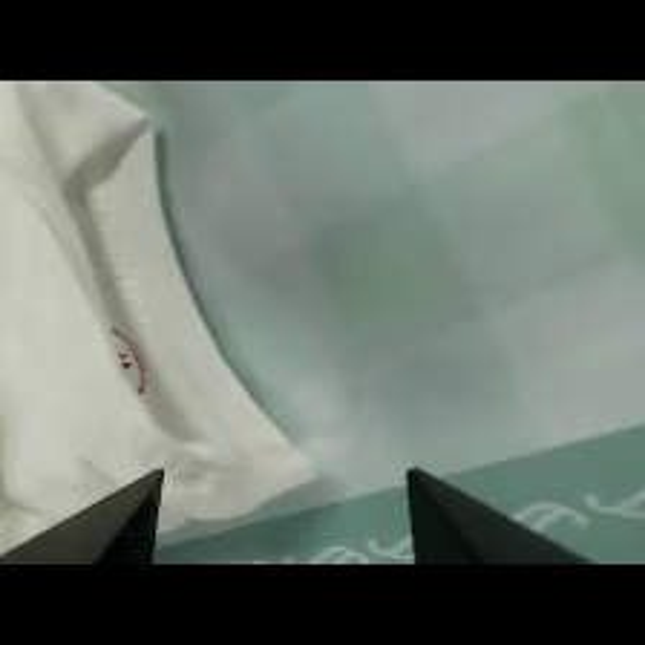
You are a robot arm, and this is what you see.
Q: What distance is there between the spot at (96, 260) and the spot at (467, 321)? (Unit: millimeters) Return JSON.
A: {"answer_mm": 136}
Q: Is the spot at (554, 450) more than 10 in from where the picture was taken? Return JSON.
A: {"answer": false}
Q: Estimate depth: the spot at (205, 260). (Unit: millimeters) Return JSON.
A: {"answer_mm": 221}
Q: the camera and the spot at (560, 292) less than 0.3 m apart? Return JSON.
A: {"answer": true}
